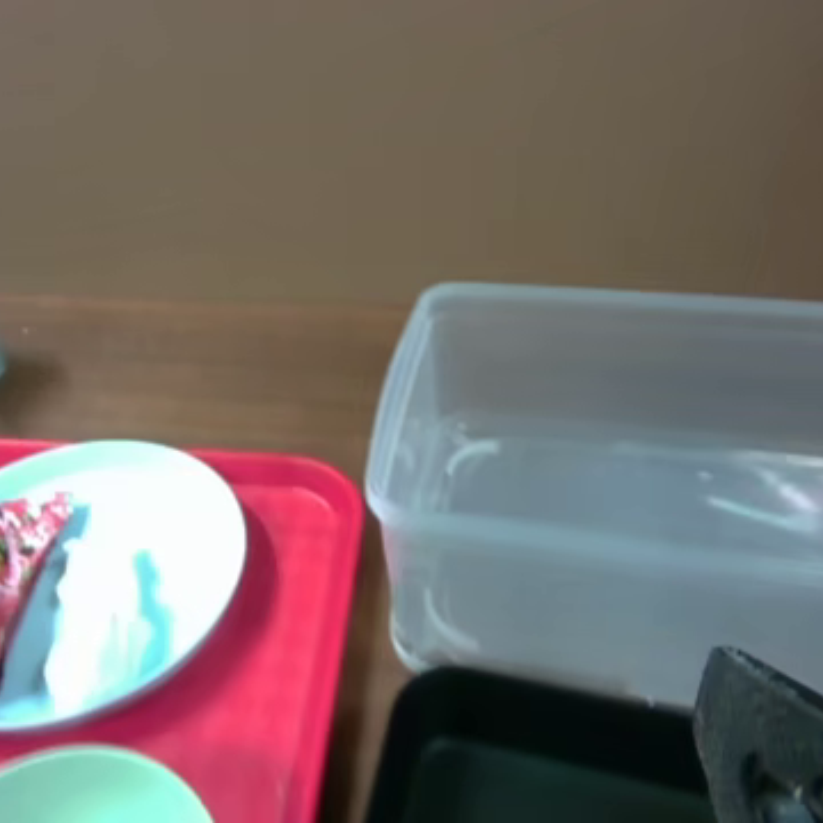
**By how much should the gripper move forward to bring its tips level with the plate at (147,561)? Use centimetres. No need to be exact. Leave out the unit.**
25

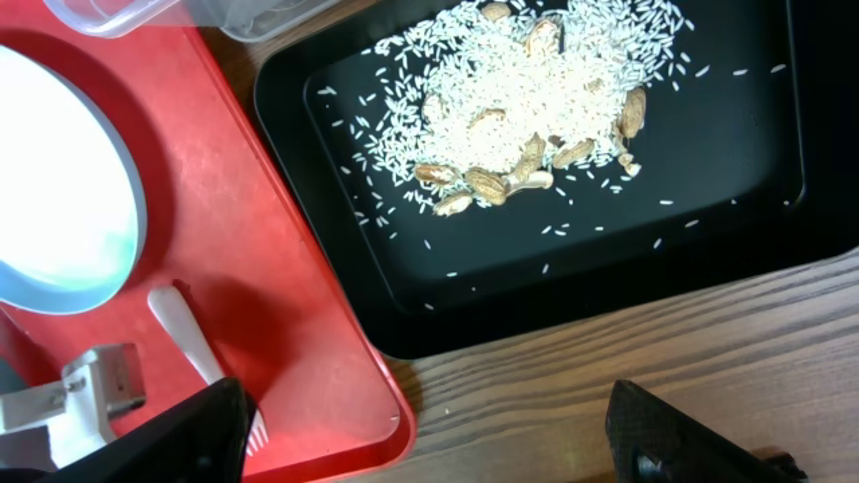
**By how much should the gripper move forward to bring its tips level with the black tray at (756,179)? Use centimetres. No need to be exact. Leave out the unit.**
16

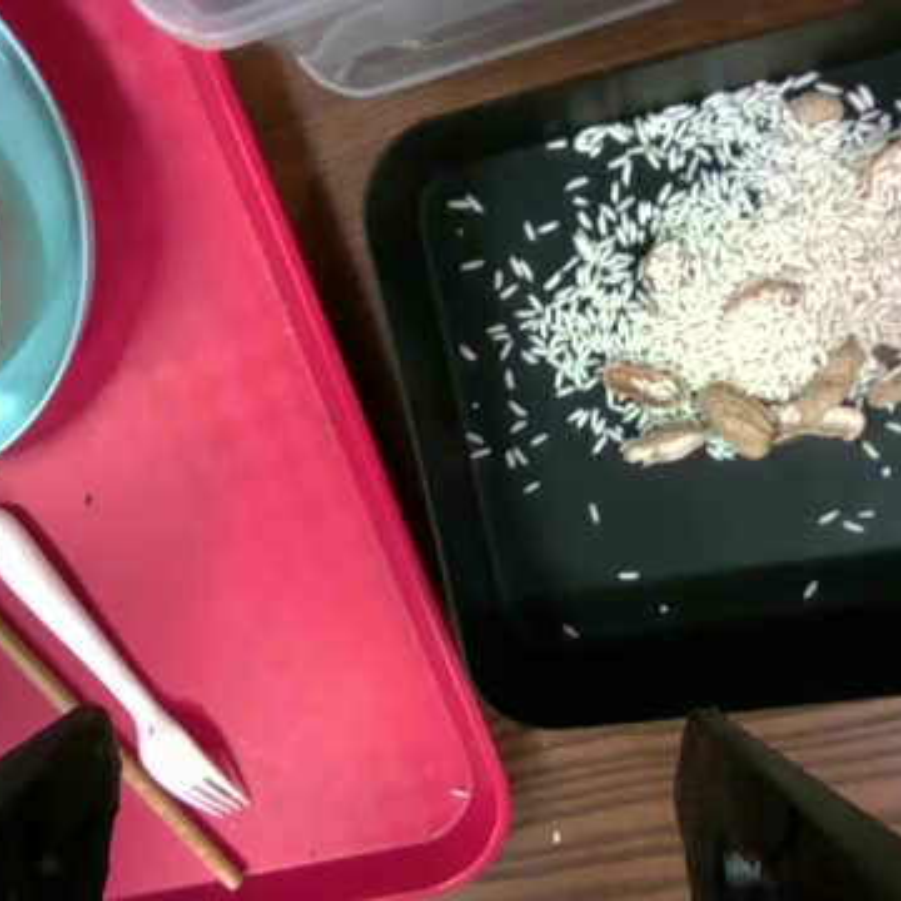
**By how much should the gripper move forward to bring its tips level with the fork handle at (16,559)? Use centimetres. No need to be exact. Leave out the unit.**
19

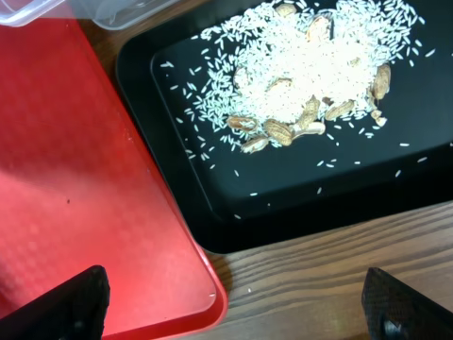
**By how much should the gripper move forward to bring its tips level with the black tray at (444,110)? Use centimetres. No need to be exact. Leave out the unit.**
16

